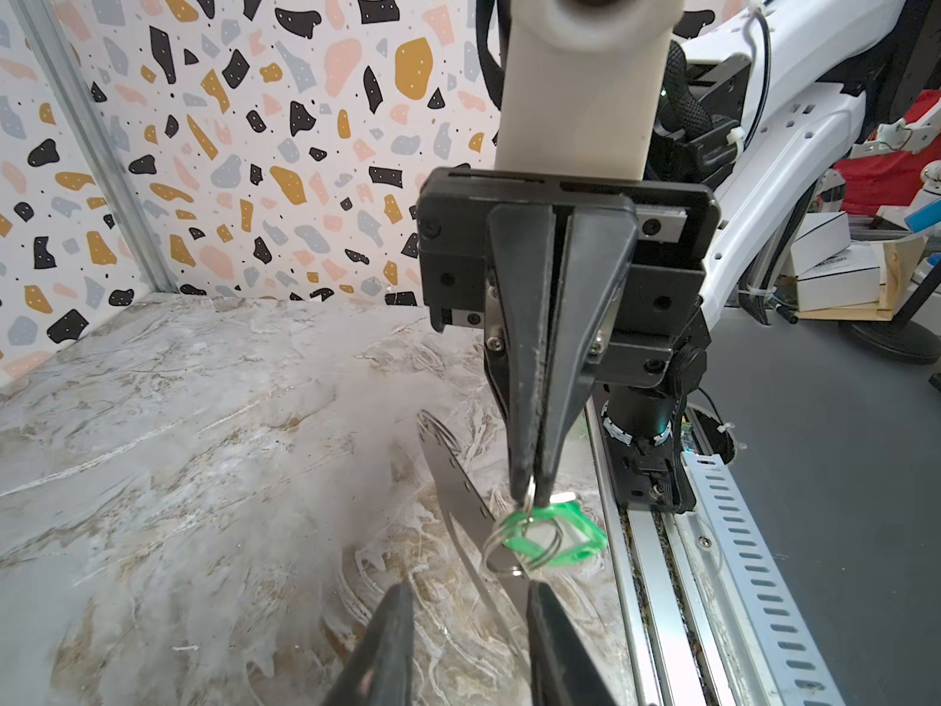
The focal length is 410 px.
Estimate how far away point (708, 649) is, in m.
0.28
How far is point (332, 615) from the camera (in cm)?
29.7
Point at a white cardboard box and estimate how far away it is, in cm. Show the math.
Location: (839, 281)
Edge pixels: (834, 255), (841, 305)
Span in pixels = sqrt((841 - 834)**2 + (305 - 255)**2) = 50 px
Physical span ~ 7.2 cm
Distance = focal length * physical span / span in pixels = 410 * 7.2 / 50 = 59.0 cm
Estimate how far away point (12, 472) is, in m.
0.40
